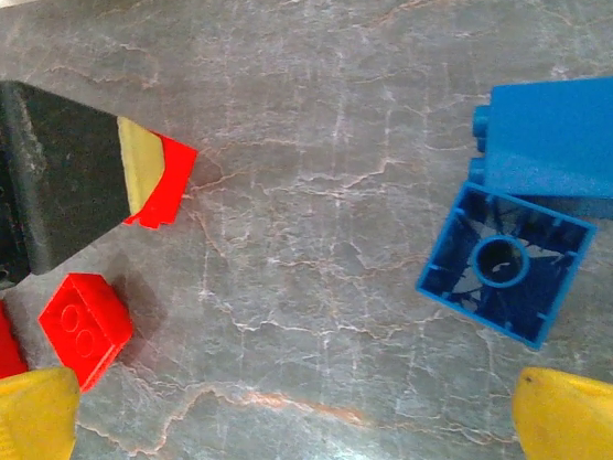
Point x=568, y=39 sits 5.7in from the camera.
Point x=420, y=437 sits 5.9in from the camera.
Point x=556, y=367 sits 5.3in from the camera.
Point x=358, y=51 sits 7.0in from the camera.
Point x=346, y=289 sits 6.6in from the camera.
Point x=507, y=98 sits 4.8in from the camera.
